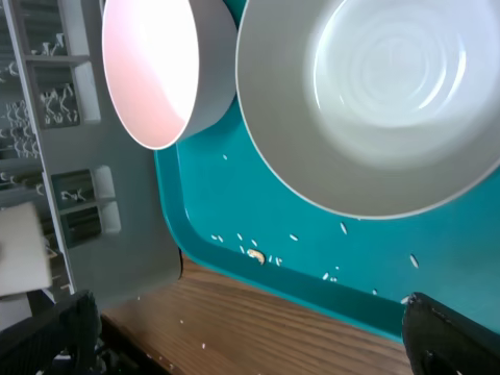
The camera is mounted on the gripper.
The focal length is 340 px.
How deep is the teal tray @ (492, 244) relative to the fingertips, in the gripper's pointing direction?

Around 6 centimetres forward.

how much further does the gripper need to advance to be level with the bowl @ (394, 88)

10 centimetres forward.

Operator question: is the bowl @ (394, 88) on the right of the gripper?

Yes

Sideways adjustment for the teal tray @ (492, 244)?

11 centimetres to the right to line up with the teal tray @ (492, 244).

